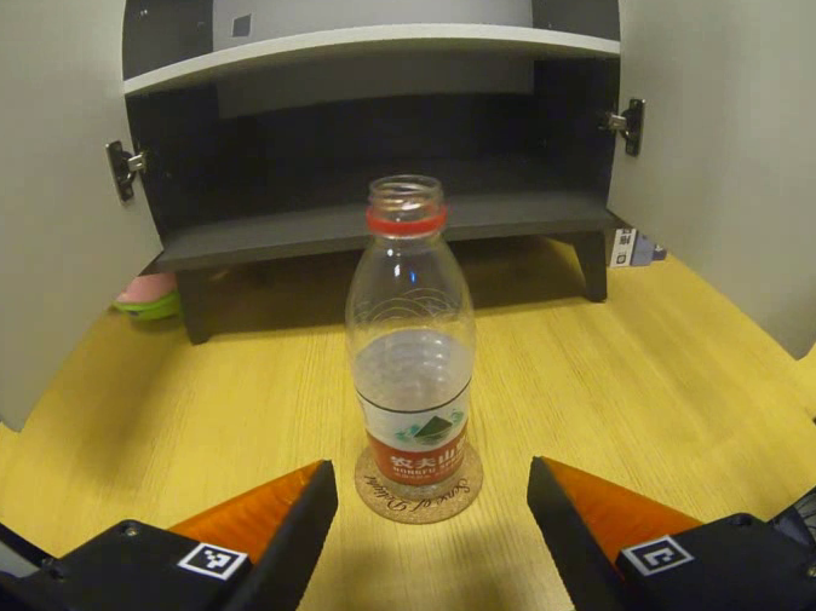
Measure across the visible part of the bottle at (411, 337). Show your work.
Actual span ≈ 5.3 cm
Edges: (349, 343), (473, 332)
Apparent span = √((473 - 349)² + (343 - 332)²) = 124 px
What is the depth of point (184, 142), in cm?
35.8
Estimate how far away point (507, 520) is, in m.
0.22
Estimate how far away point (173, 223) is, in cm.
34.4
